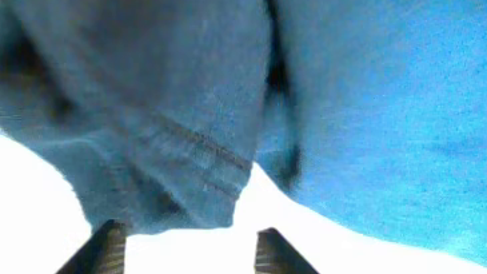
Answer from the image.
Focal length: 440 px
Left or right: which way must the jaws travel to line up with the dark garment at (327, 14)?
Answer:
Right for the dark garment at (327, 14).
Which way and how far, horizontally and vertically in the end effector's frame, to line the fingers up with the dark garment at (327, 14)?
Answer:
It's 0.034 m to the right and 0.042 m up in the gripper's frame.
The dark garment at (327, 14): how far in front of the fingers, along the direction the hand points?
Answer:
About 0.033 m.
